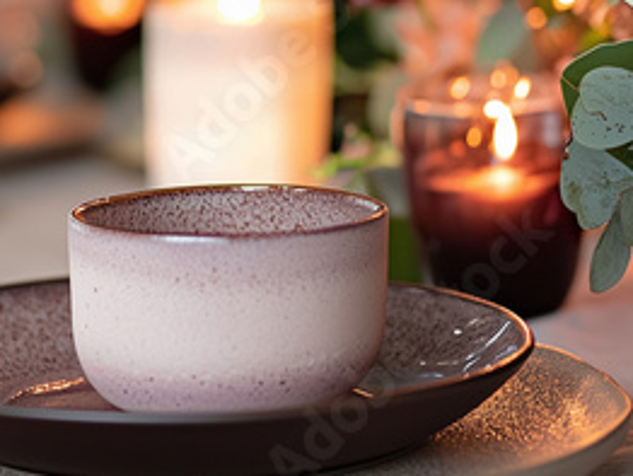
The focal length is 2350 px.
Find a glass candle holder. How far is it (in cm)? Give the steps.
Position in the image: (491, 189)
Endpoints: (465, 76), (523, 315)
Size in pixels = sqrt((523 - 465)**2 + (315 - 76)**2) = 246 px
Physical size ~ 9.7 cm
Distance = focal length * physical size / size in pixels = 2350 * 9.7 / 246 = 92.7 cm
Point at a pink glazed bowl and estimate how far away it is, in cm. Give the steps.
Position in the image: (228, 295)
Endpoints: (73, 305), (385, 286)
Size in pixels = sqrt((385 - 73)**2 + (305 - 286)**2) = 313 px
Physical size ~ 9.1 cm
Distance = focal length * physical size / size in pixels = 2350 * 9.1 / 313 = 68.3 cm
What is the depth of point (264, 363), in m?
0.68
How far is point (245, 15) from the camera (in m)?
1.12
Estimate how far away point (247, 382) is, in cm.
67.9
